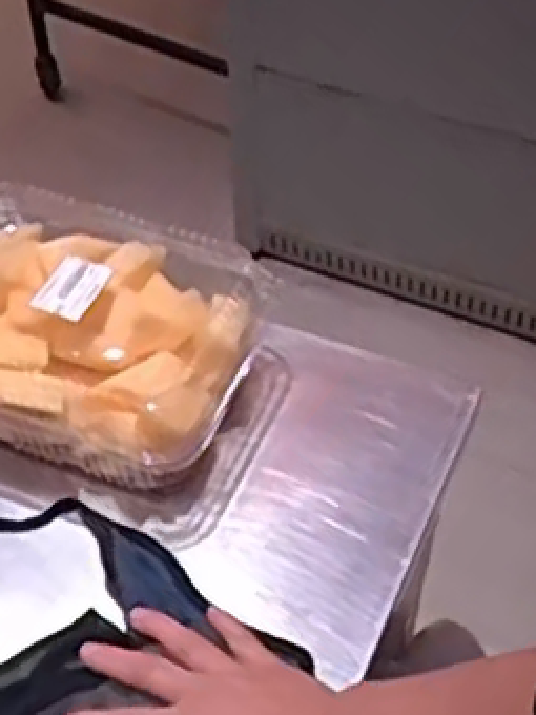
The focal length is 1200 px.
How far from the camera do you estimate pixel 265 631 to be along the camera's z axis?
0.691 meters

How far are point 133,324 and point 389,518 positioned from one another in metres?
0.203

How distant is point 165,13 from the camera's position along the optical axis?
2.211 m

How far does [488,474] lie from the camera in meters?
1.776

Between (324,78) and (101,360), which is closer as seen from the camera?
(101,360)

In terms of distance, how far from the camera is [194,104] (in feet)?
7.547

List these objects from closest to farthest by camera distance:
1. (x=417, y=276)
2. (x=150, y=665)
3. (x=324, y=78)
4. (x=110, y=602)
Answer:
(x=150, y=665) < (x=110, y=602) < (x=324, y=78) < (x=417, y=276)

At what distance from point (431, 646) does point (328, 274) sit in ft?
3.551

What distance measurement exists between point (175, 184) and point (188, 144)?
0.342 feet

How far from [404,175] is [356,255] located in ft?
0.662

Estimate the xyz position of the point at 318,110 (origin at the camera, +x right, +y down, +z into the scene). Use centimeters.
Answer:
(7.3, -36.2, 180.8)

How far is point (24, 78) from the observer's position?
91.08 inches

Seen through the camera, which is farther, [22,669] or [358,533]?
[358,533]

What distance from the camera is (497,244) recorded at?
1.872 meters

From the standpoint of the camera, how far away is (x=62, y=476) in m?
0.767

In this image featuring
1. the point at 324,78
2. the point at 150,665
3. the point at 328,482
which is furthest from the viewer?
the point at 324,78

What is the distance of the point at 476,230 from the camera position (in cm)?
186.6

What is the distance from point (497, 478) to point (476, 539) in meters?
0.098

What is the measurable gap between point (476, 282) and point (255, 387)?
117.8 centimetres

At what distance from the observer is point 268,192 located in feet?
6.482

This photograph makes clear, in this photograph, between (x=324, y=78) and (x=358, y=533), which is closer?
(x=358, y=533)

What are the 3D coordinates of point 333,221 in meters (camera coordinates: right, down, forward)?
(0.104, -0.216, 1.962)

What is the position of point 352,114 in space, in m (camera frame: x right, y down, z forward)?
(0.122, -0.352, 1.789)
